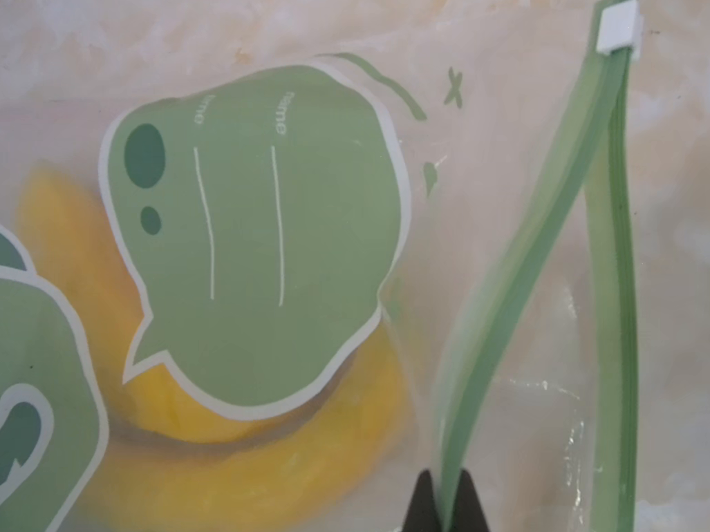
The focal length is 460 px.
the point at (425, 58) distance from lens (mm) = 215
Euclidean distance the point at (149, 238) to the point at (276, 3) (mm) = 137
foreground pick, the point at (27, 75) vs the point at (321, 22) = point at (321, 22)
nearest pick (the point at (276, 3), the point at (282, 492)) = point at (282, 492)
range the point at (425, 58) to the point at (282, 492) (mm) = 188
